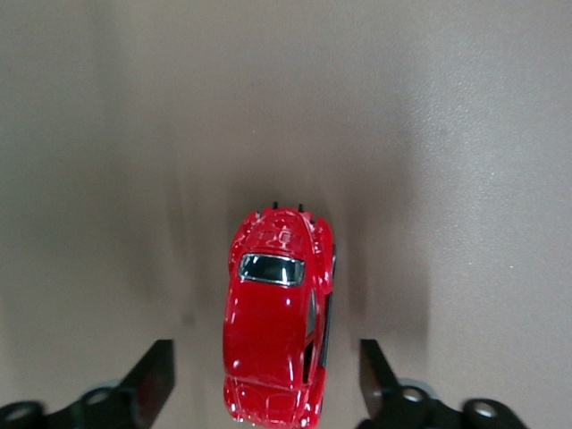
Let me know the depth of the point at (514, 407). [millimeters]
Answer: 151 millimetres
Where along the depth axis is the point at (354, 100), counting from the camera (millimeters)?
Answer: 143 millimetres
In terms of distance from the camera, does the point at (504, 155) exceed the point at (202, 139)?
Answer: no
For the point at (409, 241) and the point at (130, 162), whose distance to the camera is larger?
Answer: the point at (130, 162)
